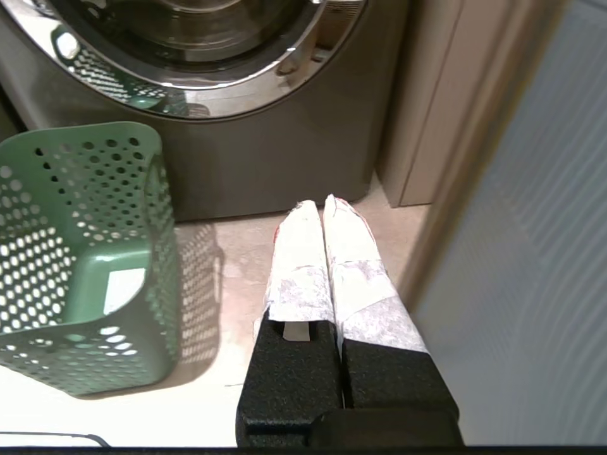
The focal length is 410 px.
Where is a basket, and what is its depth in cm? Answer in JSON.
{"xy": [52, 253], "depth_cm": 78.5}
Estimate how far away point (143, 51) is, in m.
0.630
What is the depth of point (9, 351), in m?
0.493
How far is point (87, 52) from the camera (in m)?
0.610
